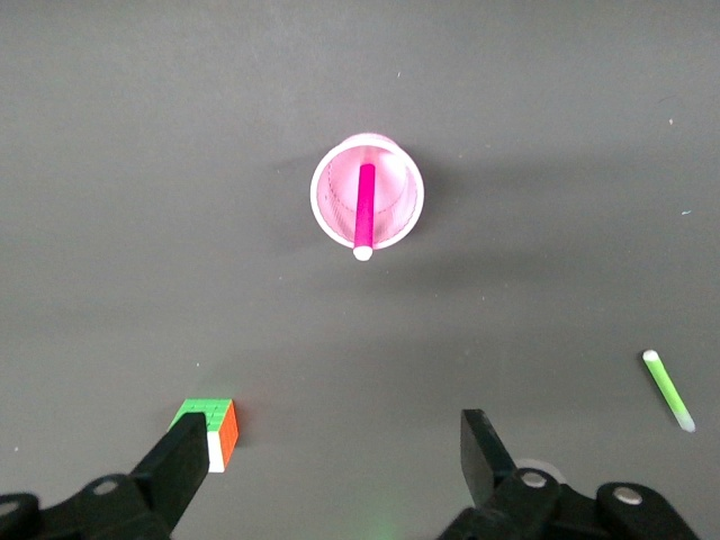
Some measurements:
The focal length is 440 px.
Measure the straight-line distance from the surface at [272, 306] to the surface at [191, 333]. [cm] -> The distance is about 10.5 cm.
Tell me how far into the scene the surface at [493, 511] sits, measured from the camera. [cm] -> It's 8.9 cm away.
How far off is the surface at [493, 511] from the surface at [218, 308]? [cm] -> About 45.2 cm apart.
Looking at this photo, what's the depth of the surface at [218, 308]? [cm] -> I'd say 49.8 cm.
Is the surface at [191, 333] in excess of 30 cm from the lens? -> Yes
